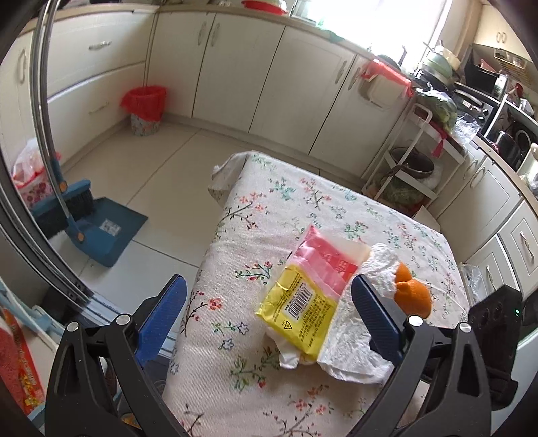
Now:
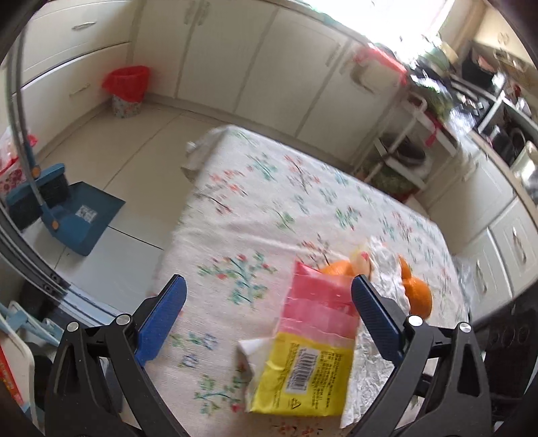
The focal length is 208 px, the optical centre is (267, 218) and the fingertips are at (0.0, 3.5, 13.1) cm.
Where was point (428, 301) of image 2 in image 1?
[426, 300]
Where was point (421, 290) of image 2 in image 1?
[419, 290]
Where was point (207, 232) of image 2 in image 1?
[239, 244]
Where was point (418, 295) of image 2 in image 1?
[416, 294]
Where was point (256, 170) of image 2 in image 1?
[276, 192]
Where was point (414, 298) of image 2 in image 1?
[412, 297]
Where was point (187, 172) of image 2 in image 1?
[213, 192]
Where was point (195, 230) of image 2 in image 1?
[230, 242]
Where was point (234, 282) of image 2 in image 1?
[262, 283]
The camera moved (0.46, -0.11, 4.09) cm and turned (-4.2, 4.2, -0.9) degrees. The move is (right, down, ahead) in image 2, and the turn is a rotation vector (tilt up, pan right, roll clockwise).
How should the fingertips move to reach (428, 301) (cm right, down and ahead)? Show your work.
Same point in image 1: (426, 300)
Lens distortion: significant, but it mostly cancels in the depth
Without the rotation = (426, 300) rotated by (4.2, -4.2, 0.9) degrees = (398, 281)
Disparity in x = 398 − 428 = -30 px
Pixels from centre = 398 − 267 = 131 px
Depth = (focal length × move right − pixels from centre × move ahead) / disparity = (208 × 0.46 − 131 × 4.09) / (-30) = (95.68 − 535.79) / (-30) = -440.11 / (-30) = 14.7 cm
Right of the camera ≈ 15.9 cm
Down from the camera ≈ 8.2 cm
Offset = (right, down, depth) − fingertips = (15.9, 8.2, 14.7) − (0.0, 3.5, 13.1) = (15.9, 4.7, 1.6) cm
Between the fingers? no
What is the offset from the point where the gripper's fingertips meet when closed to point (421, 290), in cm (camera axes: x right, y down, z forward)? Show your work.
Same point in image 1: (419, 290)
Lens distortion: significant, but it mostly cancels in the depth
Without the rotation = (419, 290) rotated by (4.2, -4.2, 0.9) degrees = (393, 272)
Disparity in x = 393 − 421 = -28 px
Pixels from centre = 393 − 267 = 126 px
Depth = (focal length × move right − pixels from centre × move ahead) / disparity = (208 × 0.46 − 126 × 4.09) / (-28) = (95.68 − 515.34) / (-28) = -419.66 / (-28) = 15.0 cm
Right of the camera ≈ 14.8 cm
Down from the camera ≈ 6.9 cm
Offset = (right, down, depth) − fingertips = (14.8, 6.9, 15.0) − (0.0, 3.5, 13.1) = (14.8, 3.4, 1.9) cm
Between the fingers? no
